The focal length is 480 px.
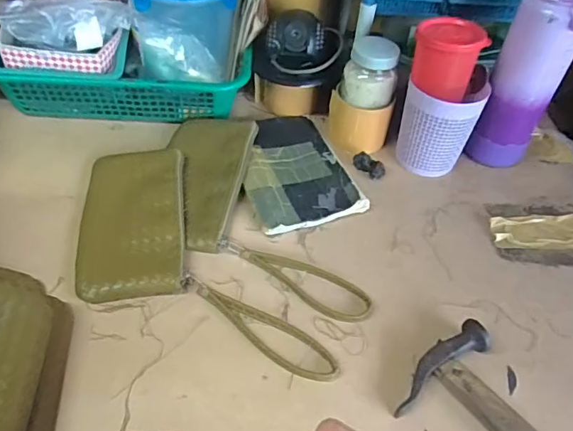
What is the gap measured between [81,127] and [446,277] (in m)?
0.506

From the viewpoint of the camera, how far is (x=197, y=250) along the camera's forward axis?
0.522 meters

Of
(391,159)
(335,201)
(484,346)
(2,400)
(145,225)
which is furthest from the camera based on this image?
(391,159)

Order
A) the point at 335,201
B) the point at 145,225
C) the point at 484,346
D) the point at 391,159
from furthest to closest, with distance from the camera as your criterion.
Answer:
the point at 391,159
the point at 335,201
the point at 145,225
the point at 484,346

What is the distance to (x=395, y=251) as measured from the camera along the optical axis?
54.6 centimetres

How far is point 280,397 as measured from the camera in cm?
42.8

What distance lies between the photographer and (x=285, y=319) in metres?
0.482

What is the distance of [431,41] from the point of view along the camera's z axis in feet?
1.785

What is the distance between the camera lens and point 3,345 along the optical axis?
15.27 inches

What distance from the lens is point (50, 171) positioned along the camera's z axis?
590 mm

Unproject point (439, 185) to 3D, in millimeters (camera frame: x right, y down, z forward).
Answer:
(204, -40, 632)

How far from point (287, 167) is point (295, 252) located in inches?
5.29

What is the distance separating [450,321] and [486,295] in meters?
0.058

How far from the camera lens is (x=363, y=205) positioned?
58.1cm

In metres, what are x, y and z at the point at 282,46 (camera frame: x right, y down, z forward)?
(-0.005, -0.221, 0.622)

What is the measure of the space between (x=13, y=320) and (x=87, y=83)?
0.340 metres

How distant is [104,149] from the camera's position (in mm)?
611

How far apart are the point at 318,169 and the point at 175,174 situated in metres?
0.185

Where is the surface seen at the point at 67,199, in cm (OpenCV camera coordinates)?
(-25.8, -1.9, 56.0)

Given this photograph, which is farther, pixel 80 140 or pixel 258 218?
pixel 80 140

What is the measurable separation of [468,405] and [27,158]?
576 millimetres

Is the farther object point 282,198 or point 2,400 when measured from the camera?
point 282,198

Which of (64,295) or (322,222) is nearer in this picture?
(64,295)
